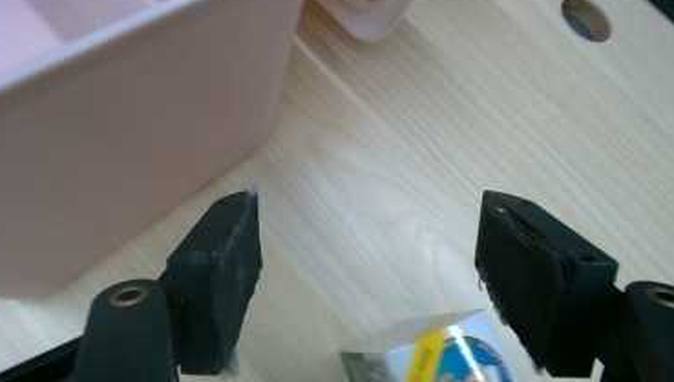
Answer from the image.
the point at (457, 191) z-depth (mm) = 241
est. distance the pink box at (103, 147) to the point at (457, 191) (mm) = 190
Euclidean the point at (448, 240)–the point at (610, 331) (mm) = 161
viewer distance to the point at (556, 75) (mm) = 299
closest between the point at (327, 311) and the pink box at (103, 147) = pink box at (103, 147)
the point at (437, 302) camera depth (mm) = 213
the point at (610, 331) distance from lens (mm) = 67
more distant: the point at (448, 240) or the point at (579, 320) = point at (448, 240)
